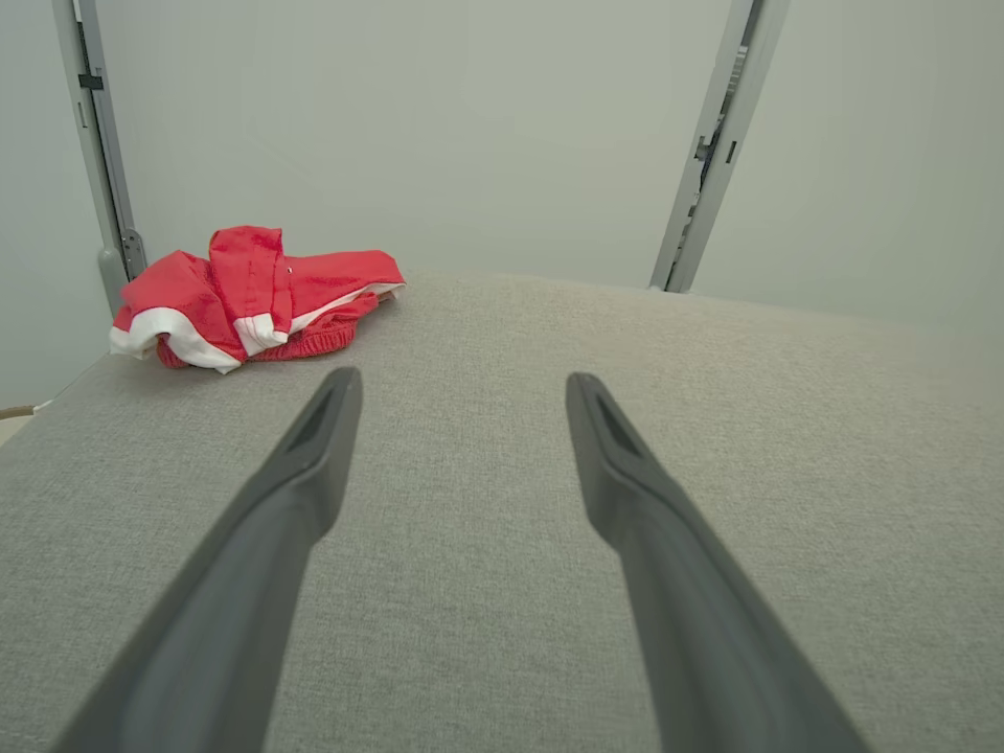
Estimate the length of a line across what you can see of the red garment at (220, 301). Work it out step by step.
True size ≈ 20.9 cm
Endpoints: (114, 322), (396, 267)
Size in the image = √((396 - 114)² + (322 - 267)²) = 287 px
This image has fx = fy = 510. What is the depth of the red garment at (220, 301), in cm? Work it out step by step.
Distance = focal length × true size / size in the image = 510 × 20.9 / 287 = 37.1 cm
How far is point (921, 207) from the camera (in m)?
0.835
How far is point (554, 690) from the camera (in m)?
0.211
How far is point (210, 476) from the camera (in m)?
0.279
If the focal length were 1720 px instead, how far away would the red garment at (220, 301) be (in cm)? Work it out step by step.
Distance = focal length × true size / size in the image = 1720 × 20.9 / 287 = 125.3 cm
